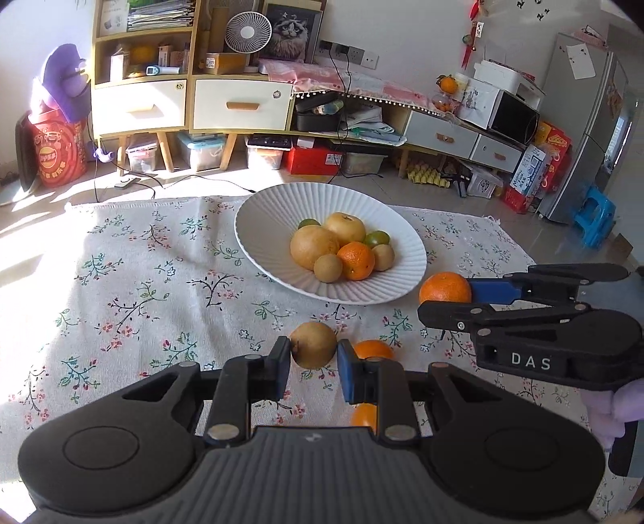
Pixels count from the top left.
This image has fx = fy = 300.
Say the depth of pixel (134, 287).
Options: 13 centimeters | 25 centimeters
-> 25 centimeters
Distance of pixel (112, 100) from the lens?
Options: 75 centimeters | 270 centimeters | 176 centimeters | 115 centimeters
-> 75 centimeters
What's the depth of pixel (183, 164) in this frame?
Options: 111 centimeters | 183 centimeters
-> 111 centimeters
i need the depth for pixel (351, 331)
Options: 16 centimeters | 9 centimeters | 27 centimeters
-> 27 centimeters
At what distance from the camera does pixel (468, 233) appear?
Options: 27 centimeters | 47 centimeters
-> 47 centimeters
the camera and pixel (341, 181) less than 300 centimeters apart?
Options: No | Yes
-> Yes
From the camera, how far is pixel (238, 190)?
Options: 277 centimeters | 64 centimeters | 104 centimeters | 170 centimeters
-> 104 centimeters
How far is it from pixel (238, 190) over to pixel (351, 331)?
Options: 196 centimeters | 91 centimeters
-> 91 centimeters
